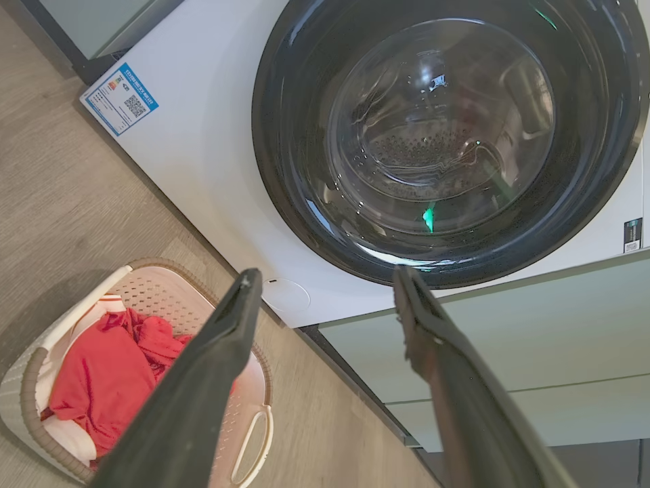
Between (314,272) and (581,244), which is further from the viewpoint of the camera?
(314,272)

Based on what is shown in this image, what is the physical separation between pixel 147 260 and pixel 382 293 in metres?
0.41

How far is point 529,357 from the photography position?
0.75 meters

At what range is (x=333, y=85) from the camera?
1.355 ft

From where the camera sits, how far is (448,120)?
440 mm

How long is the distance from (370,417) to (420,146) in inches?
37.34

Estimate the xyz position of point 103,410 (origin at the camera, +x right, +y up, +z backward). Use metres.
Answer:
(-0.255, -0.192, -0.388)

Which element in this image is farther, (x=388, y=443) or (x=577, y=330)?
(x=388, y=443)

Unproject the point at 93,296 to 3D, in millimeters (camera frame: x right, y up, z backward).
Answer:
(-226, -51, -328)

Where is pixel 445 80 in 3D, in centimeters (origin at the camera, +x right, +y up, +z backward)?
(15.2, 20.7, -40.9)

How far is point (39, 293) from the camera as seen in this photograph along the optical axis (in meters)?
0.42

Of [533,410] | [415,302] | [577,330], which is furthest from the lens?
[533,410]

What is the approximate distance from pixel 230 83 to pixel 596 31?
425 millimetres

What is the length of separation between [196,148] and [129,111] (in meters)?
0.11

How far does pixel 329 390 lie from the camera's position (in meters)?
0.94

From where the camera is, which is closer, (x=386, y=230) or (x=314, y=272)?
(x=386, y=230)

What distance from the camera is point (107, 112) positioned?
50.7 centimetres

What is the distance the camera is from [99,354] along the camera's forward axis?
15.73 inches

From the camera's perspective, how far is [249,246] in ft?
2.08

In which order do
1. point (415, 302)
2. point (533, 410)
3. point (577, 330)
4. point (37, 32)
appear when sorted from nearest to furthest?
1. point (415, 302)
2. point (37, 32)
3. point (577, 330)
4. point (533, 410)

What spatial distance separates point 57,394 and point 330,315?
0.48 meters

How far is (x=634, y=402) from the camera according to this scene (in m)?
0.82

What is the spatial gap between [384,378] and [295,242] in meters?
0.53
